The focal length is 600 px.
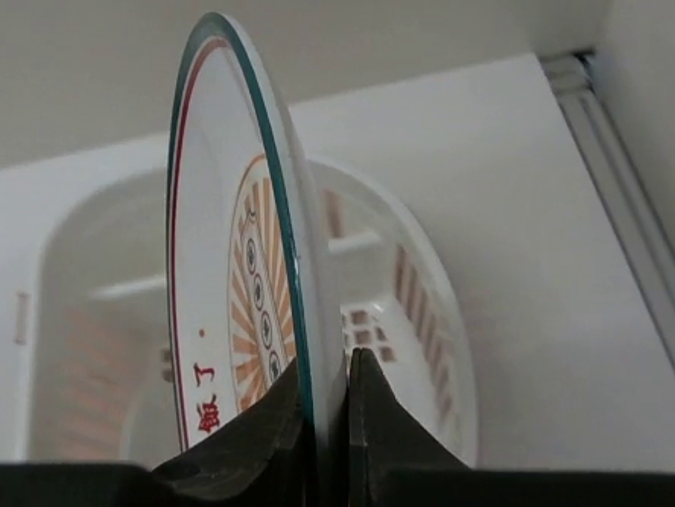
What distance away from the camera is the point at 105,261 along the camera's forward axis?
0.542 meters

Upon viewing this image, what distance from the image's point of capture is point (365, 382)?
0.373 feet

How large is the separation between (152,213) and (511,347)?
359 millimetres

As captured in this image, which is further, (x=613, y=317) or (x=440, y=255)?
(x=440, y=255)

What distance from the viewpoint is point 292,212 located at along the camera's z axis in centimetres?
11.5

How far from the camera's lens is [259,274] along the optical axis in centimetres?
19.4

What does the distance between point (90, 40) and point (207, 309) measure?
50.2cm

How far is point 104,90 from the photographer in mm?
694

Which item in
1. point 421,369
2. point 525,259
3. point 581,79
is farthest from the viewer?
point 581,79

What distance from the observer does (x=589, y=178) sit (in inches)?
25.38

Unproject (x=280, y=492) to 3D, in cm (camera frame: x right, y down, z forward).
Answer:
(-0.6, 2.5, 6.2)

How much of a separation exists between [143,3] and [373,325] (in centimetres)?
39.1

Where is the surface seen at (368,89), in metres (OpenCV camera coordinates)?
(0.039, -0.202, 0.746)

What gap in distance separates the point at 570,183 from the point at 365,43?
28.0 cm

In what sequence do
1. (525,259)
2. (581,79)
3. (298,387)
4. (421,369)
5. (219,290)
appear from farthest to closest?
(581,79) > (525,259) > (421,369) > (219,290) > (298,387)

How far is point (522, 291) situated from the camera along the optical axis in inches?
23.35

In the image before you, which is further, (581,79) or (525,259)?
(581,79)

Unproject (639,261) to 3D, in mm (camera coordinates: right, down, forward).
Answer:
(310, 8, 600)

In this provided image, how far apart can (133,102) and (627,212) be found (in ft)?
1.879

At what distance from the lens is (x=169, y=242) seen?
0.255 meters

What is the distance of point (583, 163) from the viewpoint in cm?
65.5

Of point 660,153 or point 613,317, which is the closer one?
point 613,317

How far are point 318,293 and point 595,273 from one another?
54.8 centimetres
